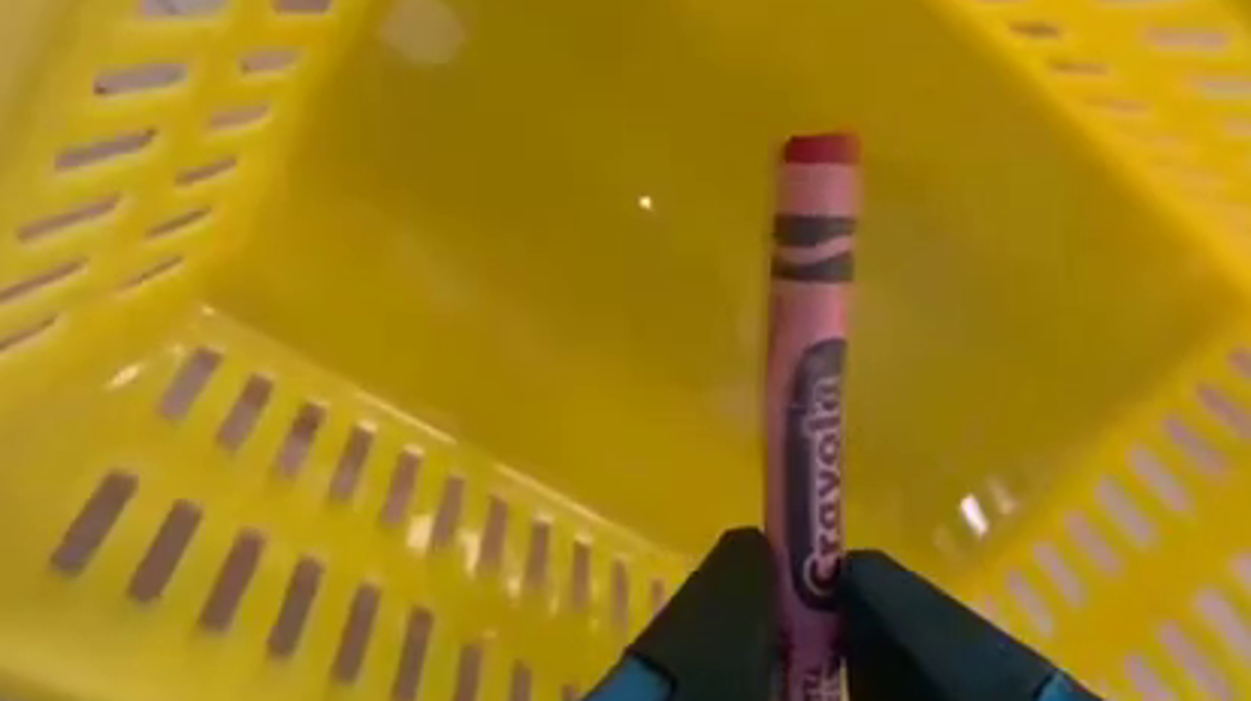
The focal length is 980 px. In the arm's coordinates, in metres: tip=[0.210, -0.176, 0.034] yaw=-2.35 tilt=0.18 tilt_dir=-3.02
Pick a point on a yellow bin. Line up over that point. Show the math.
Yellow bin: pixel (358, 324)
Going straight down, the gripper lands at: (768, 407)
Gap right in the picture ~ -0.056 m
Gap up in the picture ~ 0.017 m
Picture right, in the arm's axes = (cos(yaw), sin(yaw)) = (cos(-2.35), sin(-2.35)) = (-0.703, -0.711)
Picture up, in the arm's axes = (-sin(yaw), cos(yaw)) = (0.711, -0.703)
Move = gap right * picture right + gap up * picture up = -0.056 * (-0.703, -0.711) + 0.017 * (0.711, -0.703) = (0.051, 0.028) m
Target = tip + move = (0.210, -0.176) + (0.051, 0.028) = (0.261, -0.148) m
Length of the move = sqrt(0.051**2 + 0.028**2) = 0.058 m
Lined up before moving (within 0.02 m)? 0.058 >= 0.02, so no
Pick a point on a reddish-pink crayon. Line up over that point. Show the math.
Reddish-pink crayon: pixel (808, 475)
Going straight down, the gripper lands at: (768, 407)
Gap right in the picture ~ -0.005 m, after correcting for the viewing angle (in raw pixels, the point is right of the landing spot)
Gap up in the picture ~ 0.016 m, after correcting for the viewing angle (in raw pixels, the point is below the landing spot)
Picture right, in the arm's axes = (cos(yaw), sin(yaw)) = (cos(-2.35), sin(-2.35)) = (-0.703, -0.711)
Picture up, in the arm's axes = (-sin(yaw), cos(yaw)) = (0.711, -0.703)
Move = gap right * picture right + gap up * picture up = -0.005 * (-0.703, -0.711) + 0.016 * (0.711, -0.703) = (0.015, -0.008) m
Target = tip + move = (0.210, -0.176) + (0.015, -0.008) = (0.225, -0.184) m
Length of the move = sqrt(0.015**2 + (-0.008)**2) = 0.017 m
Lined up before moving (within 0.02 m)? 0.017 < 0.02, so yes
